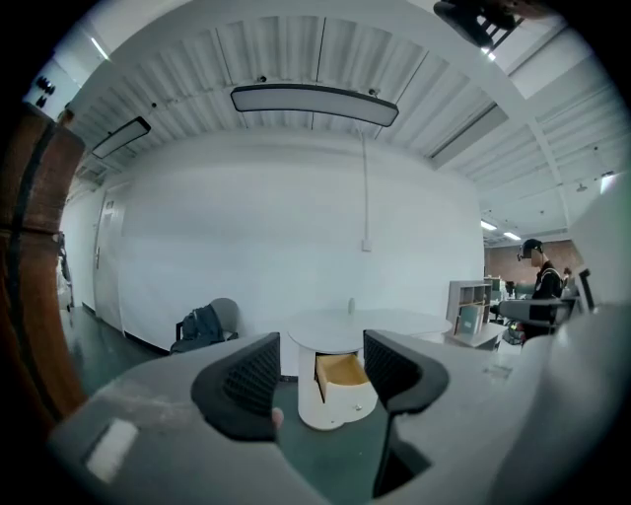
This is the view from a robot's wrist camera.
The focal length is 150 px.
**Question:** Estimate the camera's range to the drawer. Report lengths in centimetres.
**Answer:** 70.3 cm from the camera.

